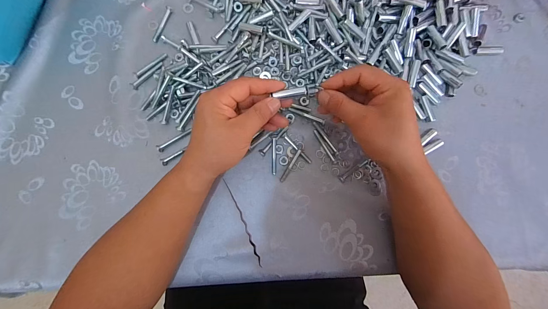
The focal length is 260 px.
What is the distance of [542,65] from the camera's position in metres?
0.395

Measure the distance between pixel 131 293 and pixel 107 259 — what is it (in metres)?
0.044

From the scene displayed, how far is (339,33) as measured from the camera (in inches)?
14.62

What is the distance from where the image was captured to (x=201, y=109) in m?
0.262

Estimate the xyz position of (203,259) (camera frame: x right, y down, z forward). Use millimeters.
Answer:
(-94, 139, 340)

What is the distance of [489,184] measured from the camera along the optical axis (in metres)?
0.368

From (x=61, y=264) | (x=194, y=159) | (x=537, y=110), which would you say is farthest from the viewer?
(x=537, y=110)

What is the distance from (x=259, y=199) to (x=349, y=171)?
0.437 feet

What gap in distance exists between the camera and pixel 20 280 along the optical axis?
1.088ft

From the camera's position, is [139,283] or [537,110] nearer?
[139,283]

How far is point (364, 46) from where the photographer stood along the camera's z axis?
373 mm

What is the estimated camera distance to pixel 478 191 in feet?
1.211

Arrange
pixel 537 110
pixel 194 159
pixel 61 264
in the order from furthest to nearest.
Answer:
pixel 537 110
pixel 61 264
pixel 194 159

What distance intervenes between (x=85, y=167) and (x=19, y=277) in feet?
0.526

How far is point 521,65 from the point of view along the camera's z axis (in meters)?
0.396

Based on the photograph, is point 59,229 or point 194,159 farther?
point 59,229

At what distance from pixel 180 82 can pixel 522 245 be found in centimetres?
53.1

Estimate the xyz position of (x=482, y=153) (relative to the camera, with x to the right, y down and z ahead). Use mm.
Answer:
(305, -2, 373)

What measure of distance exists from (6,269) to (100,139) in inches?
7.98

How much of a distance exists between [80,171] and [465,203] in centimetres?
54.5

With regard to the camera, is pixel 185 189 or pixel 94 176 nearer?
pixel 185 189

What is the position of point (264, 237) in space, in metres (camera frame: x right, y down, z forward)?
(-0.013, 0.112, 0.346)

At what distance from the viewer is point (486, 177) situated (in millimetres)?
369
